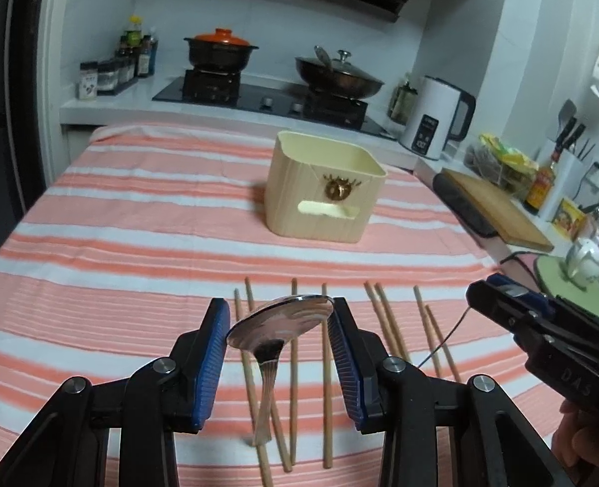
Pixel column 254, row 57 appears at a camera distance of 109.0 cm.
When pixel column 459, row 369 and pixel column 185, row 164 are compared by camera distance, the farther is pixel column 185, row 164.
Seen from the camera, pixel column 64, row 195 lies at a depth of 39.4 cm.
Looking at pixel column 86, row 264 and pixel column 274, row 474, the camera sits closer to pixel column 274, row 474.
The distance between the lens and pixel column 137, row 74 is 91.0 cm.
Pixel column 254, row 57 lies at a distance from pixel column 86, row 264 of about 111.5 cm.
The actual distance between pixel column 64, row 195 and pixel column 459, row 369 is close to 64.1 cm.
